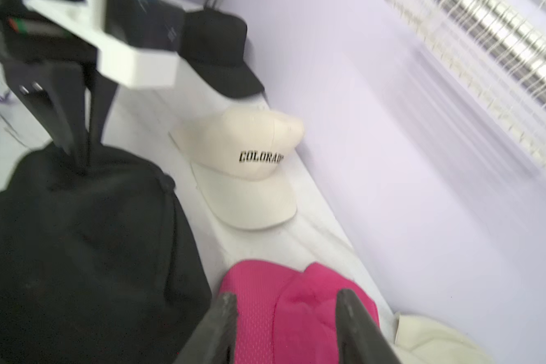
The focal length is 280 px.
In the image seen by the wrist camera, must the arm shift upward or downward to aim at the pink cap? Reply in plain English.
As shown by the wrist cam, the gripper reaches the pink cap in aim by moving down.

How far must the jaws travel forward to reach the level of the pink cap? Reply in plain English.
Measured along the approach axis, the fingertips are short of the pink cap by 0.119 m.

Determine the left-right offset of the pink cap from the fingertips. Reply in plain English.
The side-to-side move that centers the gripper on the pink cap is 0.002 m to the right.

